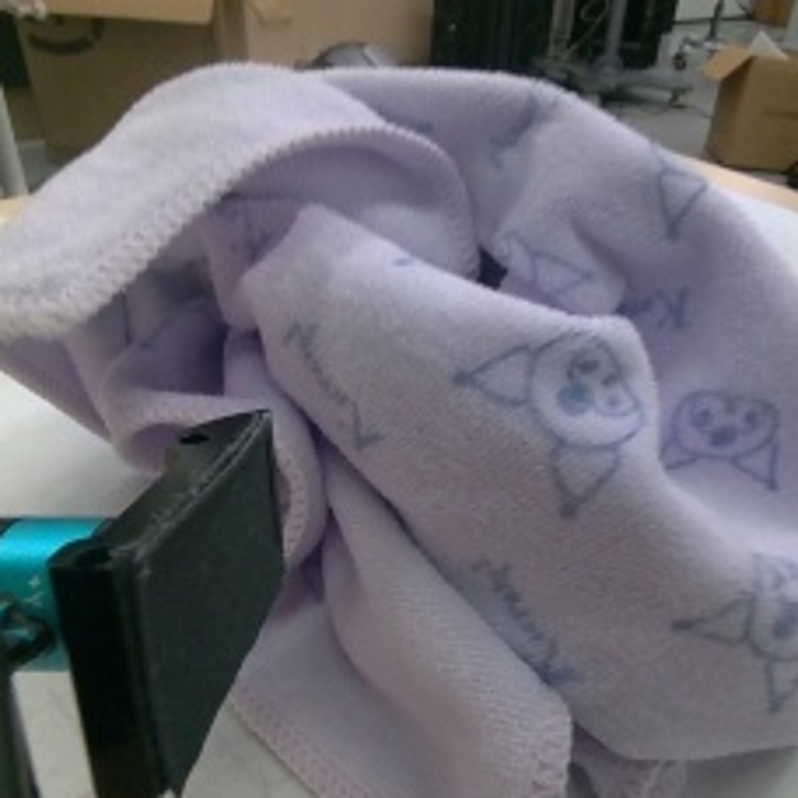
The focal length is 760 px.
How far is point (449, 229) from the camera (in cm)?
16.8
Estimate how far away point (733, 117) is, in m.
2.54
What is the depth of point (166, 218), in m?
0.12
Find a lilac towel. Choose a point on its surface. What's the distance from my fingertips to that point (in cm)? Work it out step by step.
Where the fingertips would meet: pixel (551, 470), depth ≈ 11.4 cm
Lilac towel: pixel (390, 253), depth ≈ 14.1 cm
Ahead = object depth − fingertip depth = 14.1 − 11.4 = 2.7 cm
Right of the fingertips ≈ -2.8 cm
Down from the fingertips ≈ -3.8 cm
Straight-line distance = √(ahead² + right² + down²) = √(2.7² + (-2.8)² + (-3.8)²) = 5.4 cm
